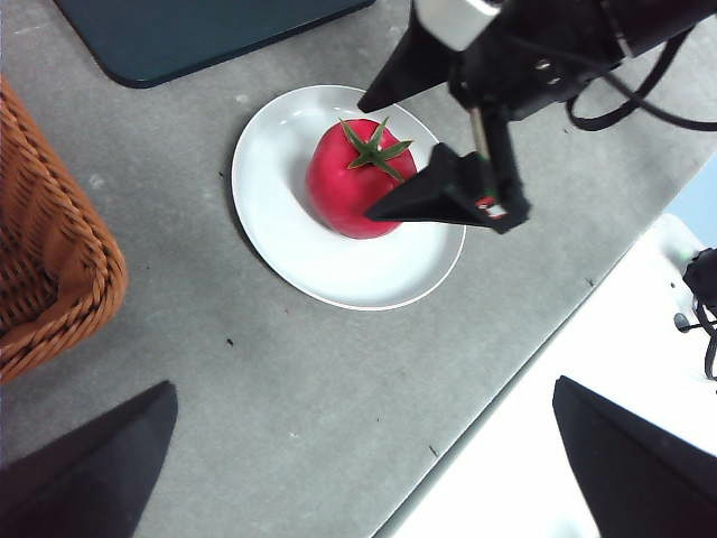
The tomato located at <360, 163> stays where it is. Does the plate located at <382, 274> need to move up or down in the image to get there?
[a] up
[b] down

a

In the photo, do the fingertips sit to the right or to the left of the plate located at <382, 274>?
[a] left
[b] right

a

Is it true that advancing the gripper 60 centimeters would make its fingertips overshoot the plate located at <382, 274>?
[a] Yes
[b] No

a

